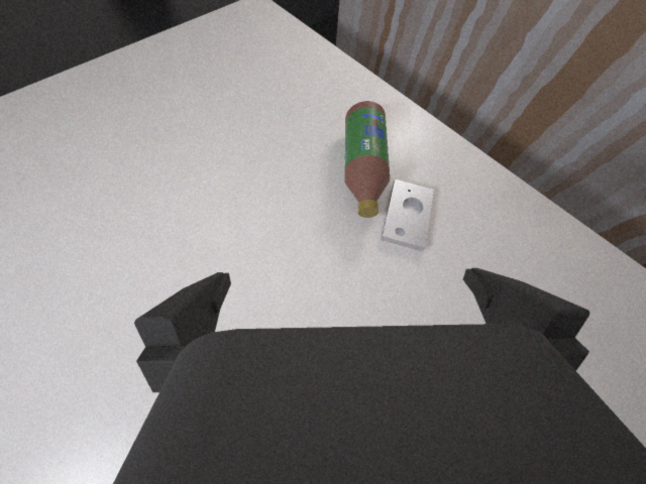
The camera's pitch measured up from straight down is 24°.
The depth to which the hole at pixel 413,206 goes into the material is 1 cm.
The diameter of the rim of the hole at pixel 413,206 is 3 cm.
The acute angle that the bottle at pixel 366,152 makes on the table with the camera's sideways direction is 88°.
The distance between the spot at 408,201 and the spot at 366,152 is 11 cm.
